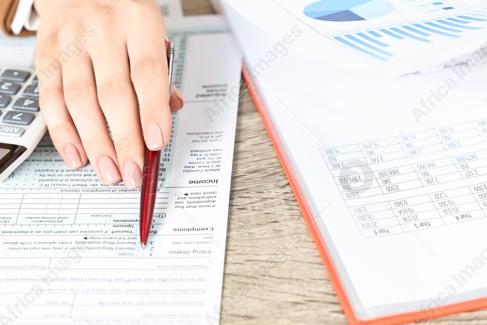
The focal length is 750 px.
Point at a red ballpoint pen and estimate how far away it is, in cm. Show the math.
Position in the image: (152, 169)
Edge pixels: (142, 246), (170, 42)
Size in pixels = sqrt((170 - 142)**2 + (246 - 42)**2) = 206 px
True size ~ 10.3 cm
Distance = focal length * true size / size in pixels = 750 * 10.3 / 206 = 37.5 cm
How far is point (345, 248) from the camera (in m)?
0.354
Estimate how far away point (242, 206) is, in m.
0.385
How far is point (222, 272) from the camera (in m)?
0.355
